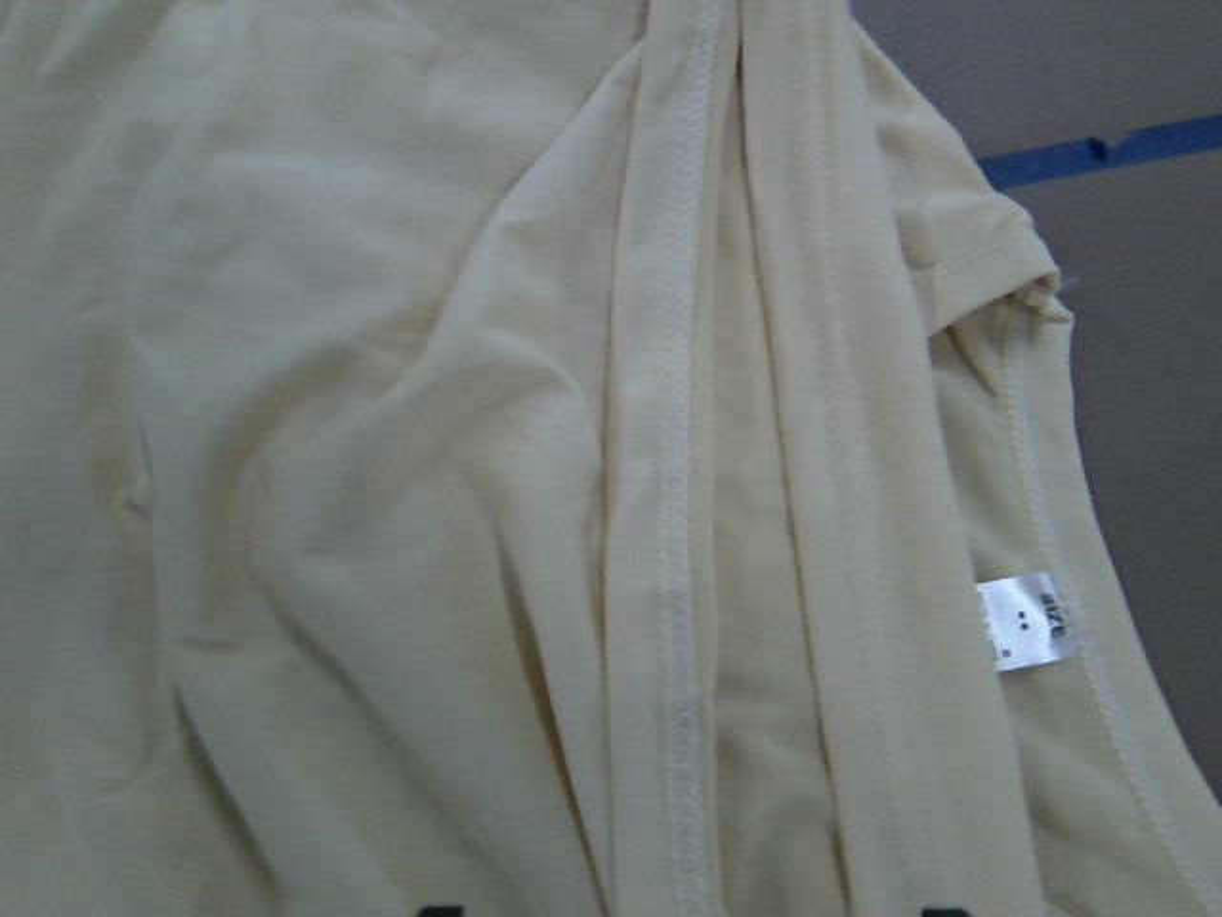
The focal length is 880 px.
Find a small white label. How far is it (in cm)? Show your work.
Pixel: (1020, 606)
Endpoints: (1015, 576), (1038, 663)
Span in the image = √((1038 − 1015)² + (663 − 576)²) = 90 px
Actual span ≈ 2.0 cm
Depth = focal length × actual span ÷ span in the image = 880 × 2.0 ÷ 90 = 19.6 cm
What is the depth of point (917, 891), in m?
0.181
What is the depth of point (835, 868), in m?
0.189
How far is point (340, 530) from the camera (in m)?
0.204
